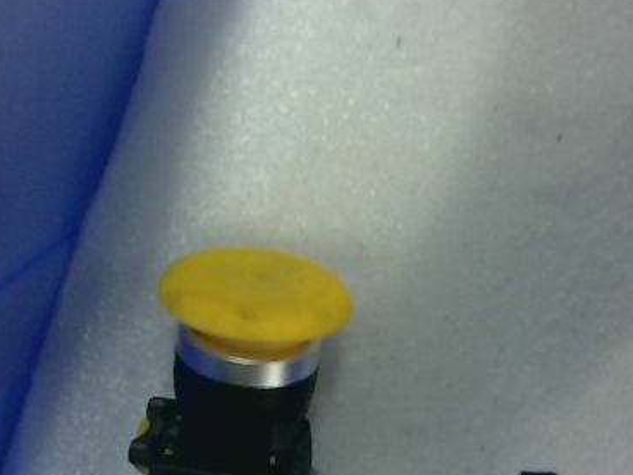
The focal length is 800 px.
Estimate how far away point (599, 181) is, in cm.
17.4
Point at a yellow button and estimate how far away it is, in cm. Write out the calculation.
Location: (255, 298)
Edges: (158, 290), (350, 306)
Size in pixels = √((350 − 158)² + (306 − 290)²) = 193 px
Physical size ≈ 4.1 cm
Distance from the camera = focal length × physical size / size in pixels = 800 × 4.1 / 193 = 17.0 cm
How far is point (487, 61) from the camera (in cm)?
16.9
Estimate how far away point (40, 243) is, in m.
0.16
